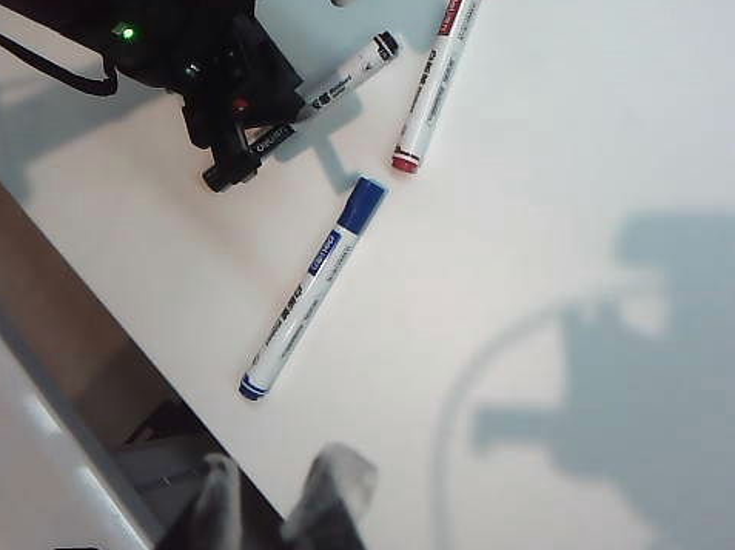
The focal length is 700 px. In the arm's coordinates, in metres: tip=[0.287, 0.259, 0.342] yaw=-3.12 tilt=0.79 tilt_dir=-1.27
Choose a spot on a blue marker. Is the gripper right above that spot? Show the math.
Blue marker: pixel (367, 193)
Going straight down, the gripper lands at: (482, 370)
Offset right in the image ≈ -0.061 m
Offset up in the image ≈ 0.097 m
Image right, in the arm's axes = (cos(yaw), sin(yaw)) = (cos(-3.12), sin(-3.12)) = (-1.000, -0.022)
Image up, in the arm's axes = (-sin(yaw), cos(yaw)) = (0.022, -1.000)
Move = offset right × image right + offset up × image up = -0.061 × (-1.000, -0.022) + 0.097 × (0.022, -1.000) = (0.063, -0.096) m
New position = tip + move = (0.287, 0.259) + (0.063, -0.096) = (0.350, 0.163) m
Length of the move = √(0.063² + (-0.096)²) = 0.115 m
Lined up (within 0.02 m)? 0.115 ≥ 0.02, so no
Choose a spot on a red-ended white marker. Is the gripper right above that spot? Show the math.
Red-ended white marker: pixel (446, 53)
Going straight down, the gripper lands at: (482, 370)
Offset right in the image ≈ -0.014 m
Offset up in the image ≈ 0.177 m
Image right, in the arm's axes = (cos(yaw), sin(yaw)) = (cos(-3.12), sin(-3.12)) = (-1.000, -0.022)
Image up, in the arm's axes = (-sin(yaw), cos(yaw)) = (0.022, -1.000)
Move = offset right × image right + offset up × image up = -0.014 × (-1.000, -0.022) + 0.177 × (0.022, -1.000) = (0.018, -0.177) m
New position = tip + move = (0.287, 0.259) + (0.018, -0.177) = (0.305, 0.082) m
Length of the move = √(0.018² + (-0.177)²) = 0.178 m
Lined up (within 0.02 m)? 0.178 ≥ 0.02, so no
